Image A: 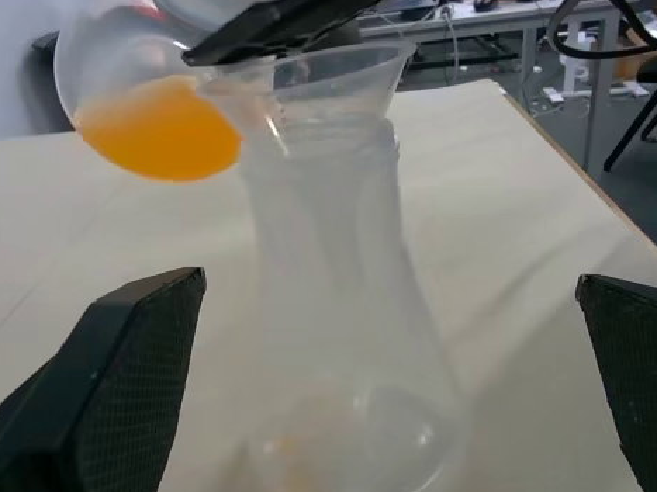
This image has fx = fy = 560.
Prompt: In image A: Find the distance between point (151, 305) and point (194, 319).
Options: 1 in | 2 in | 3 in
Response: 1 in

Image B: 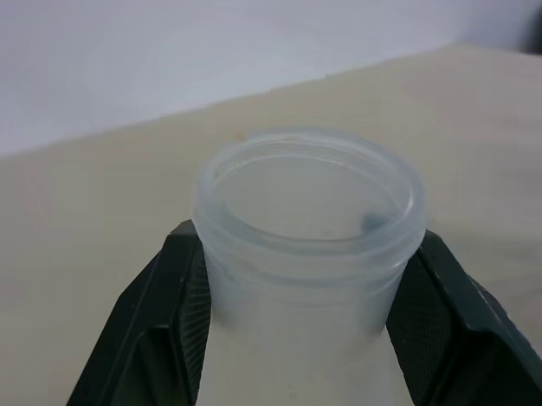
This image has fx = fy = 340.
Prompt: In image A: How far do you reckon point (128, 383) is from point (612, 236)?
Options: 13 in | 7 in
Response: 13 in

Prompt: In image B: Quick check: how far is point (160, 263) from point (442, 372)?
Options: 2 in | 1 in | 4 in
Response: 2 in

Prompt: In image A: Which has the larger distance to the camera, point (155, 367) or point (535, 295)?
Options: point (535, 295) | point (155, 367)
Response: point (535, 295)

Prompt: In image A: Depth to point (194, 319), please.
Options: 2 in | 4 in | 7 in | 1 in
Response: 4 in

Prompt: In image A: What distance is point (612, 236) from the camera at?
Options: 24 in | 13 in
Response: 13 in

